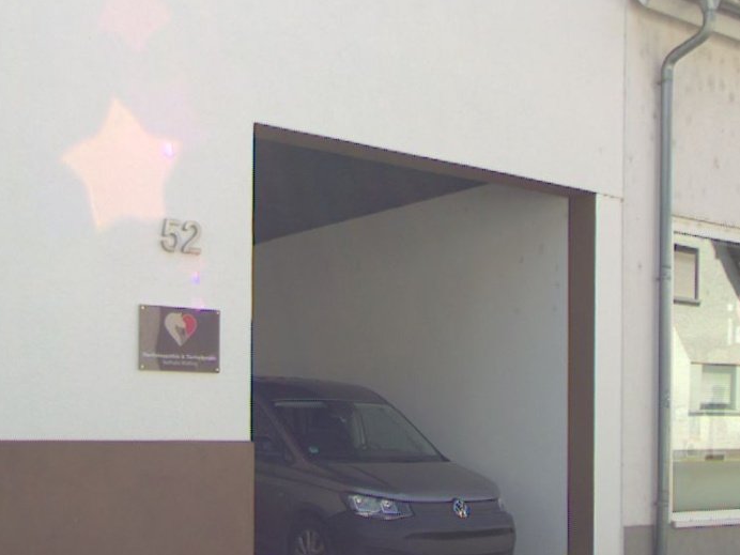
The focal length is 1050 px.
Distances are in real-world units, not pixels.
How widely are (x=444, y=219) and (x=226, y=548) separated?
16.8ft

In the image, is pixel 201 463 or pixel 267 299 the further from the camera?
pixel 267 299

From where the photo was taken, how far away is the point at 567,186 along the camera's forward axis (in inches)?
384

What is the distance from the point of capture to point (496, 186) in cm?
1043

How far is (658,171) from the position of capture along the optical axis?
10.1 metres

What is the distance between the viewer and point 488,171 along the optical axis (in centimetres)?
926

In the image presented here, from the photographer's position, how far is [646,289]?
10.1 meters

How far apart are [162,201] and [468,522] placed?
12.2ft

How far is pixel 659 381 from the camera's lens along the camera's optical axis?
9.88 metres

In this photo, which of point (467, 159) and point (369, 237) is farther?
point (369, 237)

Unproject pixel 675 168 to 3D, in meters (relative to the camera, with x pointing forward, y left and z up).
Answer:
(10.44, -2.77, 0.93)

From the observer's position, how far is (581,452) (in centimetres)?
940

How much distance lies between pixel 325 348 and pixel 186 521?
5.84 m

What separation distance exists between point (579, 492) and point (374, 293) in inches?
133

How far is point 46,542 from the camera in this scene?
5952 mm

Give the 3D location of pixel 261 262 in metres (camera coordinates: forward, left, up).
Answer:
(13.48, 1.41, 0.18)

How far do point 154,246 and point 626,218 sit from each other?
191 inches

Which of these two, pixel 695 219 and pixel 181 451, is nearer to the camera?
pixel 181 451

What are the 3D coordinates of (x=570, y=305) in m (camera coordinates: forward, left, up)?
(9.66, -1.73, -0.26)

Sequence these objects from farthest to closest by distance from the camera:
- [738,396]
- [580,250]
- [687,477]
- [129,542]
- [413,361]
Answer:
[738,396] > [413,361] > [687,477] > [580,250] > [129,542]

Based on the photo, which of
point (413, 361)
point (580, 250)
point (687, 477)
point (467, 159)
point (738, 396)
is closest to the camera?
point (467, 159)

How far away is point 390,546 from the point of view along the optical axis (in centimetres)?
795

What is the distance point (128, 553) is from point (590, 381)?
4.67 meters
